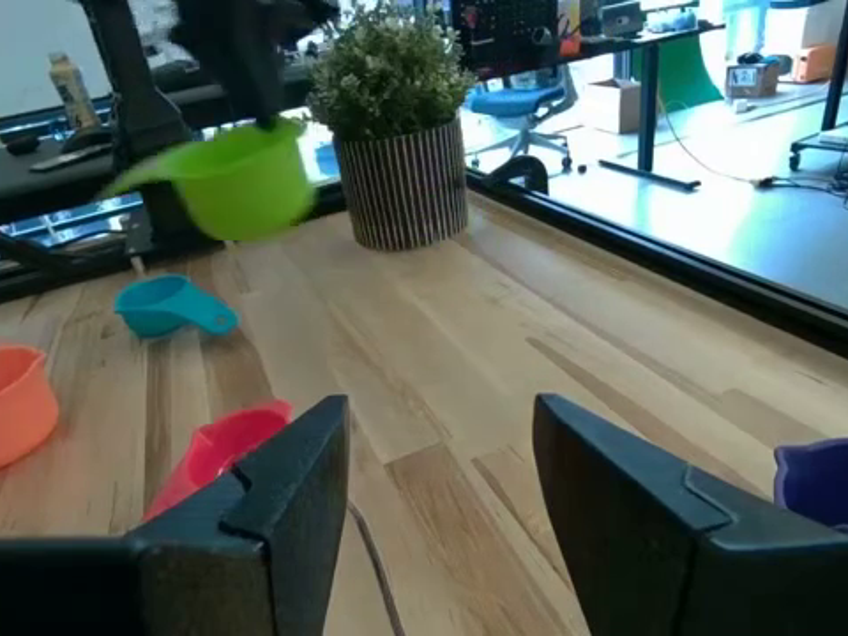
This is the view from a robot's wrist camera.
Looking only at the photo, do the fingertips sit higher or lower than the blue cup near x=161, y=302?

lower

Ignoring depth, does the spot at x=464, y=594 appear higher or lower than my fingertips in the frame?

lower

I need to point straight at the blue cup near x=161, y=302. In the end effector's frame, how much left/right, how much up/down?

21.2 cm to the left / 10.3 cm down

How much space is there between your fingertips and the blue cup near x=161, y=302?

approximately 43.9 cm

